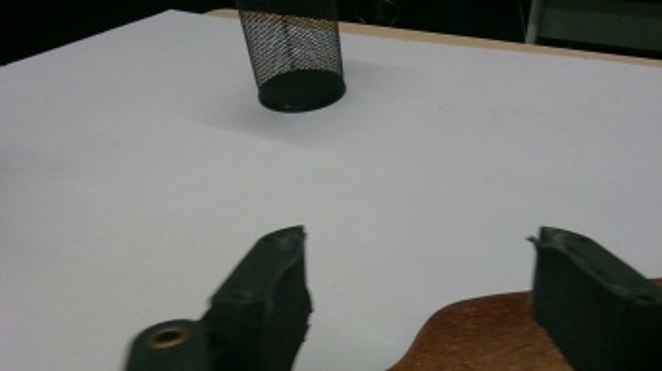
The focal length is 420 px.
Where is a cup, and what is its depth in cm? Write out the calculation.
Location: (289, 25)
Edge pixels: (251, 58), (339, 48)
Apparent size = √((339 − 251)² + (58 − 48)²) = 89 px
Physical size ≈ 7.5 cm
Depth = focal length × physical size / apparent size = 420 × 7.5 / 89 = 35.4 cm
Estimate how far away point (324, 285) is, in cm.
22.3
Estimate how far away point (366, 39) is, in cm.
50.3
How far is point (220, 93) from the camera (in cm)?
40.7
